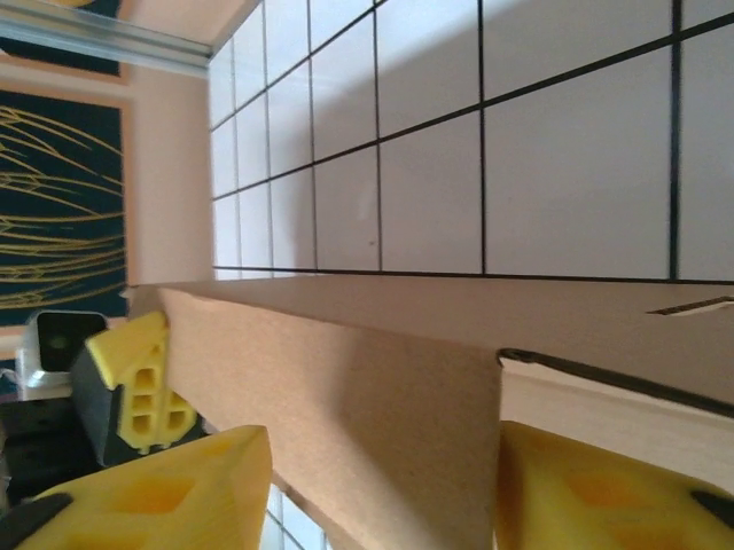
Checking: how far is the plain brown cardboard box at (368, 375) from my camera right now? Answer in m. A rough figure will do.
0.09m
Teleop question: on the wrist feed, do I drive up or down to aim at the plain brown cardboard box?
up
